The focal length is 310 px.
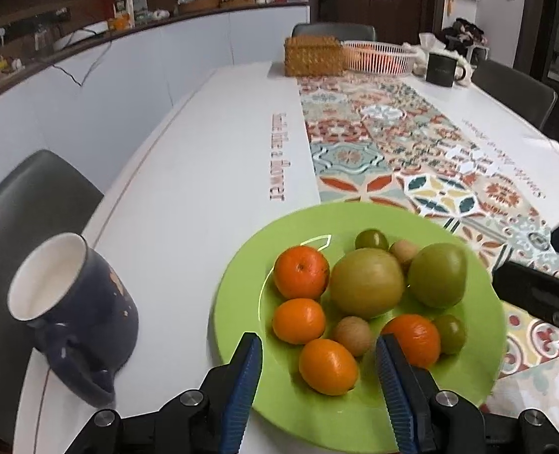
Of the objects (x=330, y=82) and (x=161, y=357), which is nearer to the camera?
(x=161, y=357)

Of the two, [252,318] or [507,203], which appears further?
[507,203]

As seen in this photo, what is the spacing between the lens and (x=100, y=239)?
319mm

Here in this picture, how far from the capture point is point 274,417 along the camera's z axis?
0.488 ft

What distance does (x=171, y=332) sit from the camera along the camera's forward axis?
222 mm

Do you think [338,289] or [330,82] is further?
[330,82]

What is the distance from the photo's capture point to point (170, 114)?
2.059ft

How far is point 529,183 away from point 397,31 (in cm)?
216.6

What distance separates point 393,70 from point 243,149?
60.8cm

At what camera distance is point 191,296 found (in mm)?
247

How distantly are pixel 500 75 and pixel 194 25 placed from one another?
1.610 m

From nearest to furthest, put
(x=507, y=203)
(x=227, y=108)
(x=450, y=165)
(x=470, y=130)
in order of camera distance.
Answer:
(x=507, y=203), (x=450, y=165), (x=470, y=130), (x=227, y=108)

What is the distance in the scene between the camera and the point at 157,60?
1.483 m

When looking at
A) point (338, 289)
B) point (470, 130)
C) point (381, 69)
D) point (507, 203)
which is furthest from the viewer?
point (381, 69)

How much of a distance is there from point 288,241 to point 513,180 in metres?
0.356

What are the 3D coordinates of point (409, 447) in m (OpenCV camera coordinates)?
(0.033, 0.057, 0.060)

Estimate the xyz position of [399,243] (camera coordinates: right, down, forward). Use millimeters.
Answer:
(95, 12, 232)

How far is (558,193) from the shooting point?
0.332m

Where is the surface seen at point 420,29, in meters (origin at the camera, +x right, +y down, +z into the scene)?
(1.002, -1.568, 1.829)

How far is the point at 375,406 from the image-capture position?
0.155 meters

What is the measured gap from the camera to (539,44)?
3.565ft

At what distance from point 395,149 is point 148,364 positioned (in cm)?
40.4

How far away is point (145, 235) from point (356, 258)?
0.758ft
